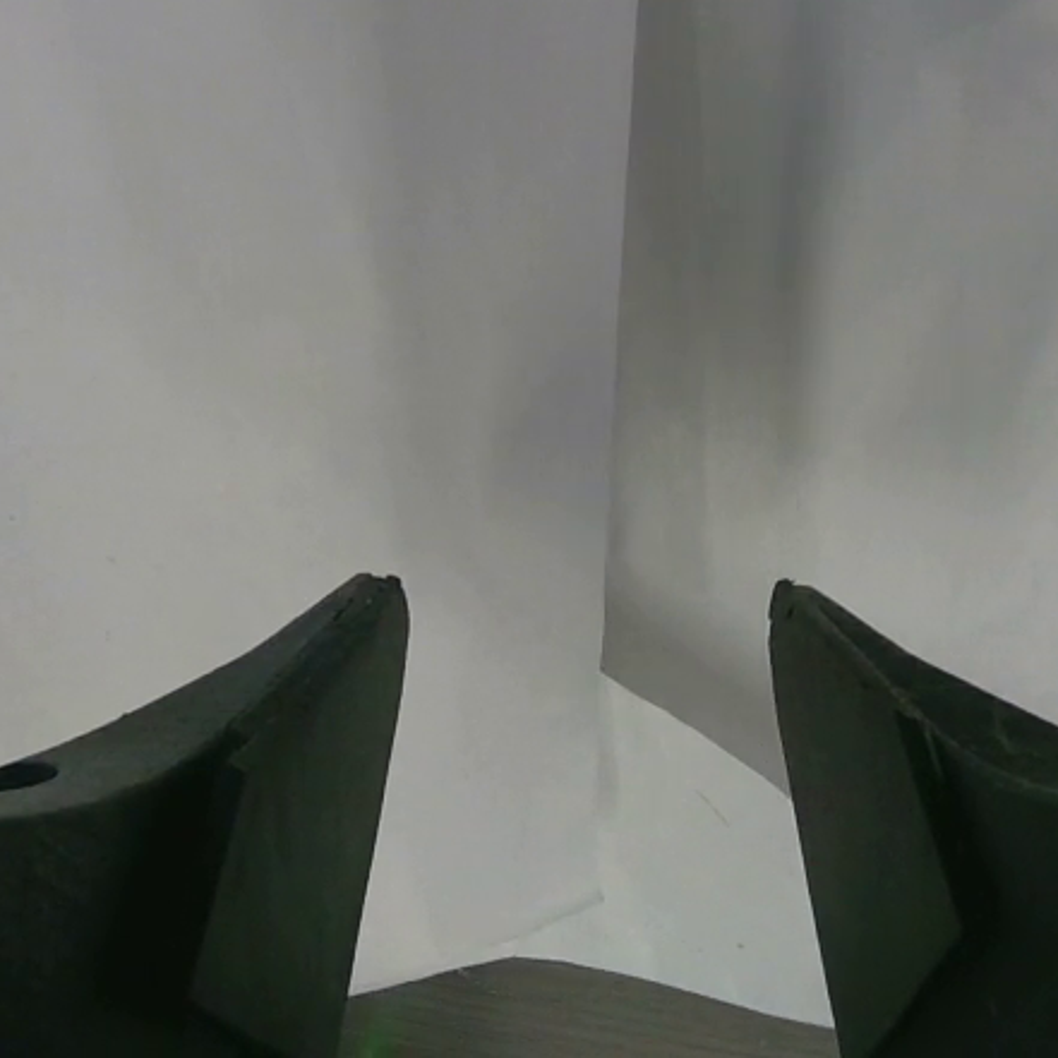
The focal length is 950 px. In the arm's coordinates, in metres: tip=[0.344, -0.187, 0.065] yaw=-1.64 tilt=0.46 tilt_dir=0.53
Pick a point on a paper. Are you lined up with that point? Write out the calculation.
Paper: at (229, 205)
Spot straight below the gripper: (650, 470)
Error right in the picture ≈ -0.083 m
Error up in the picture ≈ 0.048 m
Picture right, in the arm's axes = (cos(yaw), sin(yaw)) = (cos(-1.64), sin(-1.64)) = (-0.069, -0.998)
Picture up, in the arm's axes = (-sin(yaw), cos(yaw)) = (0.998, -0.069)
Move = error right × picture right + error up × picture up = -0.083 × (-0.069, -0.998) + 0.048 × (0.998, -0.069) = (0.054, 0.080) m
New position = tip + move = (0.344, -0.187) + (0.054, 0.080) = (0.398, -0.107) m
Distance to move = √(0.054² + 0.080²) = 0.097 m
Lined up (within 0.02 m)? 0.097 ≥ 0.02, so no
